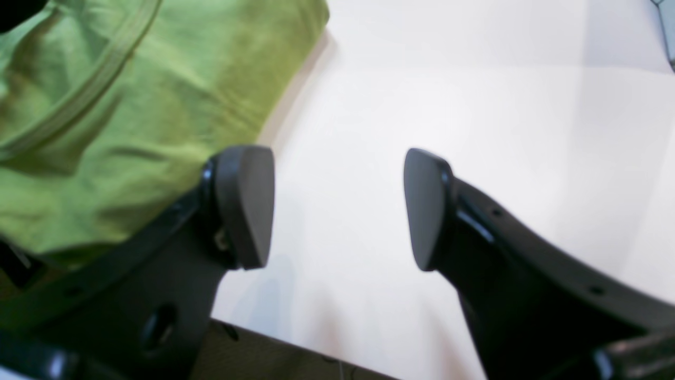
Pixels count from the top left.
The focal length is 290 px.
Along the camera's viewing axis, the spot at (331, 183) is 19 cm out.
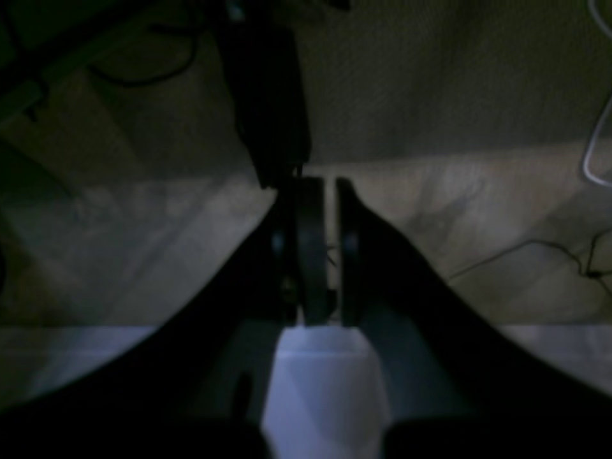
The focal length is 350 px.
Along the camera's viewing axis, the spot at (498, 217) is 77 cm out.
